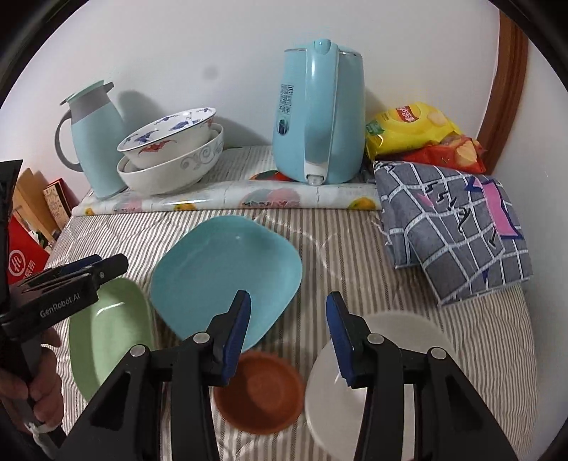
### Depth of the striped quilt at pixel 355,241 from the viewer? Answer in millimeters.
259

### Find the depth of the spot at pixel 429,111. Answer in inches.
10.5

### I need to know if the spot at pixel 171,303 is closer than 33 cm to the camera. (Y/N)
Y

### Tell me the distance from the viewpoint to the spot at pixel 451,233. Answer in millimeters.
206

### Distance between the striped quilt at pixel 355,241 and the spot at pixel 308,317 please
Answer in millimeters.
112

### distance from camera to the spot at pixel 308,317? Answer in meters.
0.204

